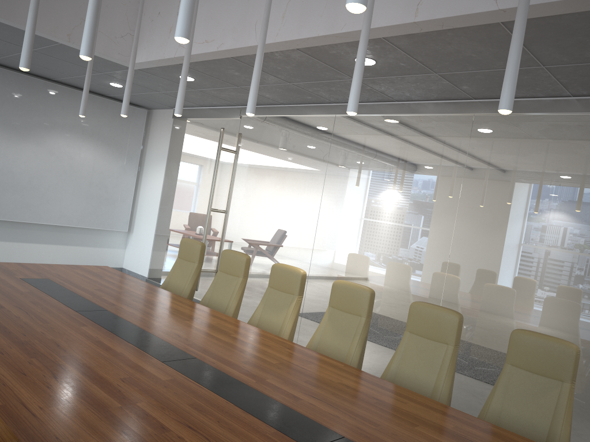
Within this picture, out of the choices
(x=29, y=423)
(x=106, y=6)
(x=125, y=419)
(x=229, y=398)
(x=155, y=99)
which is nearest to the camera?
(x=29, y=423)

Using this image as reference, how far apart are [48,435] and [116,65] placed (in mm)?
5949

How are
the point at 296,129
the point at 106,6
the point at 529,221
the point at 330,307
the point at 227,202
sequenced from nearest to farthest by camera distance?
the point at 330,307 < the point at 529,221 < the point at 106,6 < the point at 296,129 < the point at 227,202

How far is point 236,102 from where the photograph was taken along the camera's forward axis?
26.9ft

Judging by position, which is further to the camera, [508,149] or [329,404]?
[508,149]

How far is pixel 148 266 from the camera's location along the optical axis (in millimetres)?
9902

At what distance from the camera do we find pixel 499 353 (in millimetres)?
5280

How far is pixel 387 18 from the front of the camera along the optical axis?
3998 mm

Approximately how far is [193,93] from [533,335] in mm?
6258

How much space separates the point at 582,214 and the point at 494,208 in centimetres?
85

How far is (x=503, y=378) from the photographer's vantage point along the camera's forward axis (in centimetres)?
349

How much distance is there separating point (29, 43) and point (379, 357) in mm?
4885

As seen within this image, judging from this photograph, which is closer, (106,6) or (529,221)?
(529,221)

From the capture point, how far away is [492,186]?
5506 millimetres

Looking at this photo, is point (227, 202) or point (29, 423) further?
point (227, 202)

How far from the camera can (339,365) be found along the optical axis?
3680mm

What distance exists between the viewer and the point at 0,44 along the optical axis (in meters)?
6.90

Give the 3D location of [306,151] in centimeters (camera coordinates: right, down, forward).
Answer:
(17, -101, 737)

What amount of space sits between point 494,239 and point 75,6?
18.2 feet

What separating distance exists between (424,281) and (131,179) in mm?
6586

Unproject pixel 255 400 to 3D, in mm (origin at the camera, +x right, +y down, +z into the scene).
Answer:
(-214, 971, 2766)

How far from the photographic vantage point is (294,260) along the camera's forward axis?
733 centimetres

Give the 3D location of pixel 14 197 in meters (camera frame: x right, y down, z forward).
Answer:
(-4.77, -0.41, 8.67)
